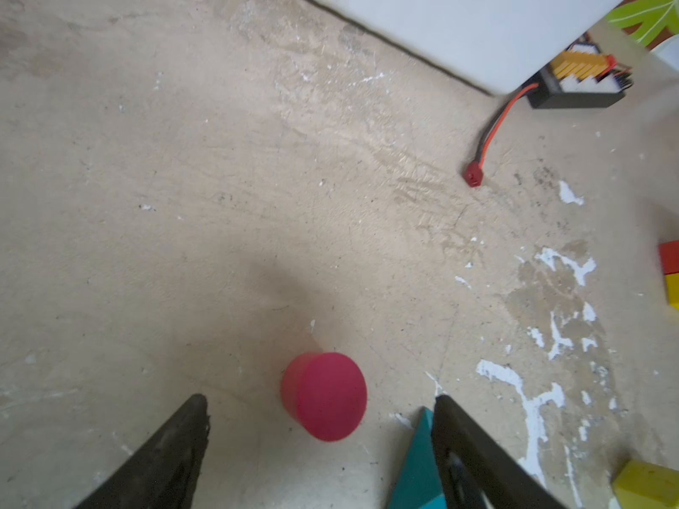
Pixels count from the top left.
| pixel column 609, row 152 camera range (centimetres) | 31.7 |
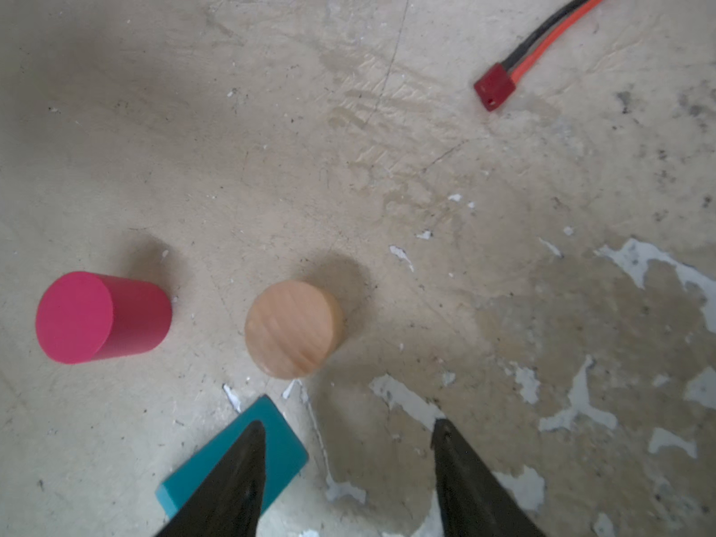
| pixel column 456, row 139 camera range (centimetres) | 13.3 |
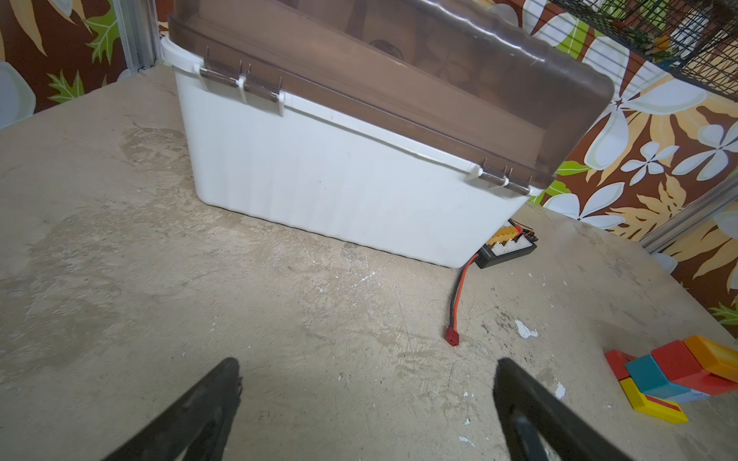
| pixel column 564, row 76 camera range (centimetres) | 18.3 |
